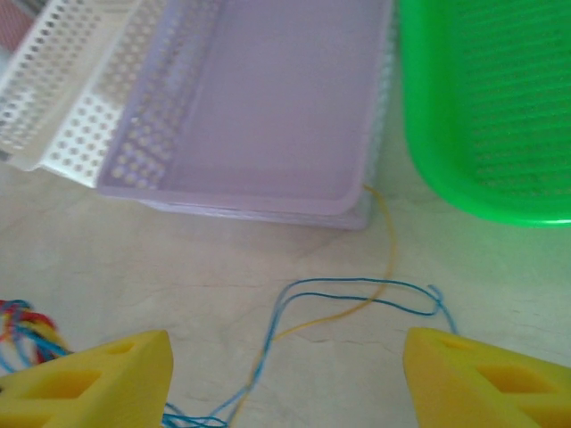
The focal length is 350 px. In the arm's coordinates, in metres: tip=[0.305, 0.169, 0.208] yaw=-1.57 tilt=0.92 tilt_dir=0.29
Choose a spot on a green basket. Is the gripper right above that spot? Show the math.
Green basket: at (486, 62)
Going straight down, the gripper lands at: (378, 359)
Offset right in the image ≈ 0.121 m
Offset up in the image ≈ 0.238 m
Image right, in the arm's axes = (cos(yaw), sin(yaw)) = (cos(-1.57), sin(-1.57)) = (0.001, -1.000)
Image up, in the arm's axes = (-sin(yaw), cos(yaw)) = (1.000, 0.001)
Move = offset right × image right + offset up × image up = 0.121 × (0.001, -1.000) + 0.238 × (1.000, 0.001) = (0.238, -0.121) m
New position = tip + move = (0.305, 0.169) + (0.238, -0.121) = (0.543, 0.048) m
Distance to move = √(0.238² + (-0.121)²) = 0.267 m
Lined up (within 0.02 m)? 0.267 ≥ 0.02, so no
